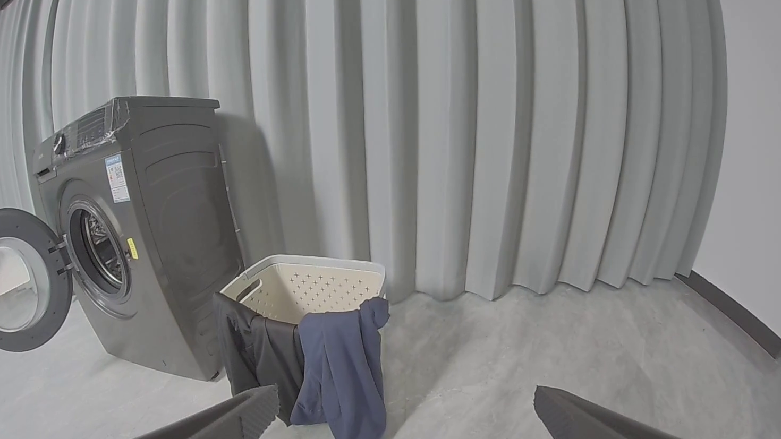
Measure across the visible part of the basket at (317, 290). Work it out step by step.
True span ~ 40.9 cm
Edge pixels: (226, 285), (381, 294)
Span in pixels = sqrt((381 - 226)**2 + (294 - 285)**2) = 155 px
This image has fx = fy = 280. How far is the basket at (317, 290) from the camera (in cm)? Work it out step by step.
Distance = focal length * true span / span in pixels = 280 * 40.9 / 155 = 73.9 cm
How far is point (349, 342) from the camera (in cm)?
48.3
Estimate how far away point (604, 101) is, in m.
0.81
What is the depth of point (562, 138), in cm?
86.9
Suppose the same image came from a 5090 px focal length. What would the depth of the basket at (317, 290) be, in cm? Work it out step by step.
Distance = focal length * true span / span in pixels = 5090 * 40.9 / 155 = 1343.1 cm
